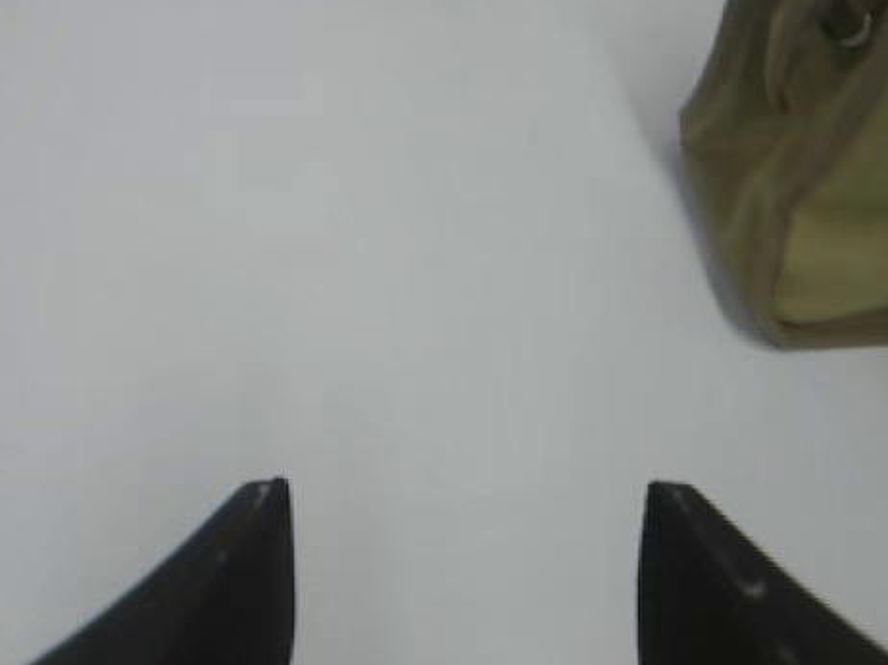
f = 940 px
Input: How far forward must the end effector still travel before its fingertips draw even with the bag @ (871, 123)? Give it in centimeters.
Output: 26.0cm.
Input: Left or right: where is the bag @ (871, 123) relative to the jaws?
Output: Right.
Input: In the wrist cam, what up/down offset separates the end effector's pointing axis from the bag @ (871, 123)? Give it in centimeters.
Output: Up: 0.5cm.
